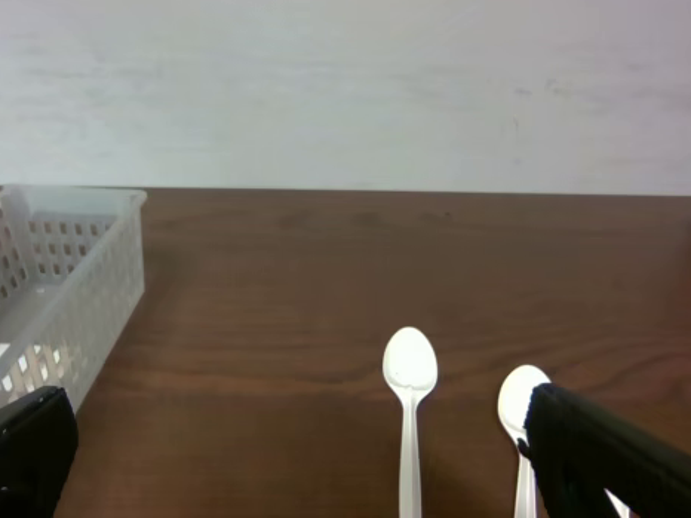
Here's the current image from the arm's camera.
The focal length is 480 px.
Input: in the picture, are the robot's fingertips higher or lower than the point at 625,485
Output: higher
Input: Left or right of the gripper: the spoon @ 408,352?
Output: right
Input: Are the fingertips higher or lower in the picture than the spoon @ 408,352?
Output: lower
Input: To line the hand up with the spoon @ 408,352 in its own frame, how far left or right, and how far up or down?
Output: right by 0.085 m, down by 0.145 m
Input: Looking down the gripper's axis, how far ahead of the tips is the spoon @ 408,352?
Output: ~0.219 m
